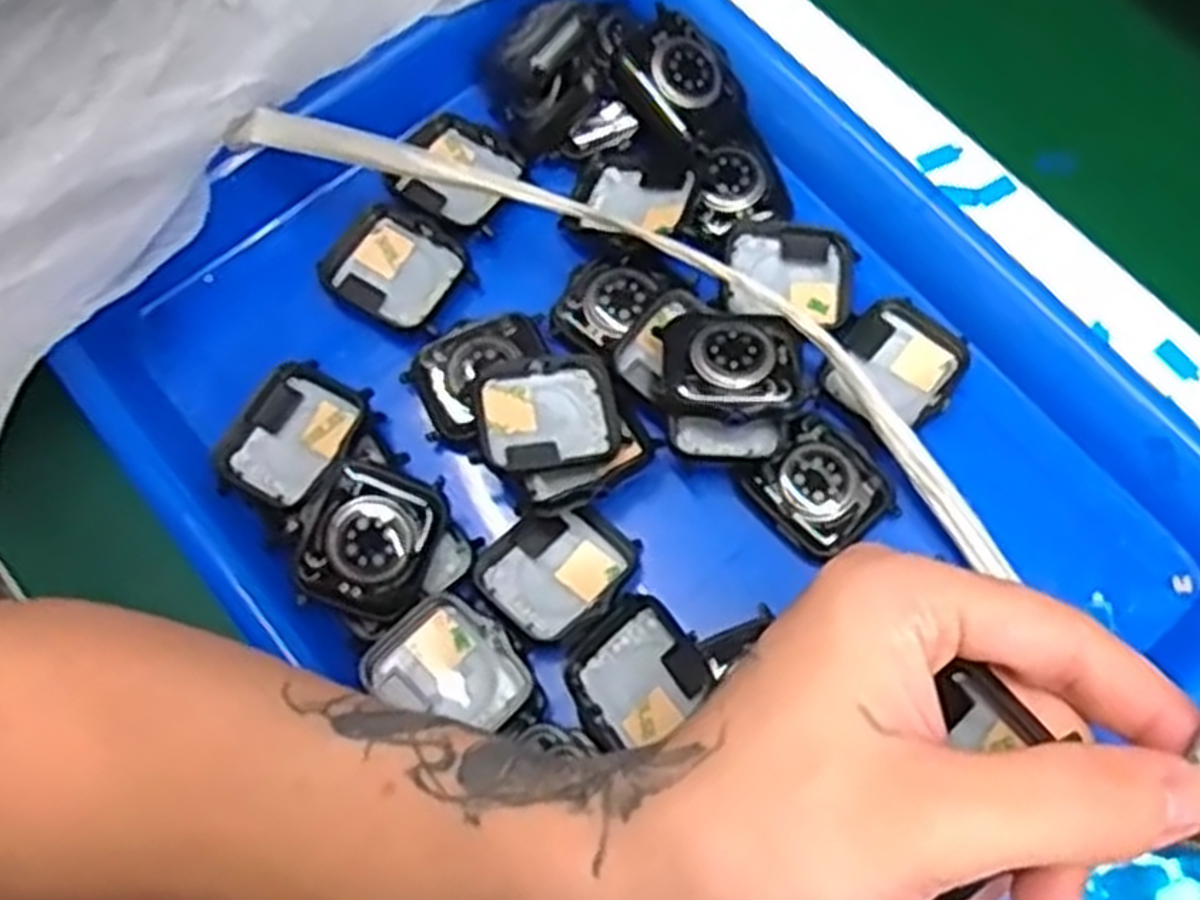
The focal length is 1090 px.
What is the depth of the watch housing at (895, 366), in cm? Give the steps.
Endpoints: (841, 333), (944, 406)
Real size ≈ 4.0 cm
Apparent size = sqrt((944 - 841)^2 + (406 - 333)^2) = 126 px
Distance from the camera = focal length * real size / apparent size = 1090 * 4.0 / 126 = 34.6 cm
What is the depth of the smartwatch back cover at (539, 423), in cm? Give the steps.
Endpoints: (476, 417), (620, 418)
Real size ≈ 4.5 cm
Apparent size = sqrt((620 - 476)^2 + (418 - 417)^2) = 144 px
Distance from the camera = focal length * real size / apparent size = 1090 * 4.5 / 144 = 34.1 cm
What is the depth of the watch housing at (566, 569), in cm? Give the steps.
Endpoints: (501, 616), (609, 526)
Real size ≈ 4.3 cm
Apparent size = sqrt((609 - 501)^2 + (616 - 526)^2) = 141 px
Distance from the camera = focal length * real size / apparent size = 1090 * 4.3 / 141 = 33.2 cm
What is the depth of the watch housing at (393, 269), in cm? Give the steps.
Endpoints: (346, 230), (441, 307)
Real size ≈ 4.1 cm
Apparent size = sqrt((441 - 346)^2 + (307 - 230)^2) = 122 px
Distance from the camera = focal length * real size / apparent size = 1090 * 4.1 / 122 = 36.6 cm
